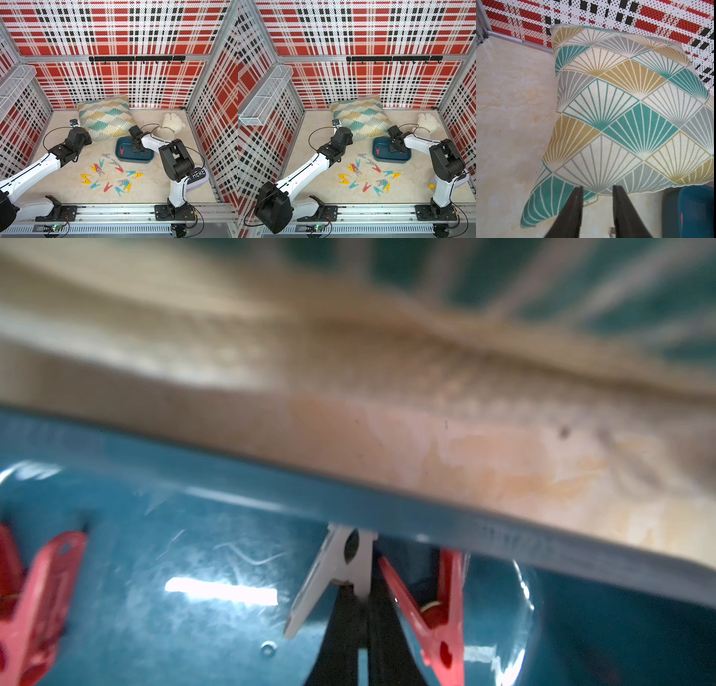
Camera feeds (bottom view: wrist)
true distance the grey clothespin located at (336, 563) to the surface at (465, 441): 68 mm.
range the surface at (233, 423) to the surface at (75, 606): 87 mm.
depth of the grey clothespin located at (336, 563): 88 mm.
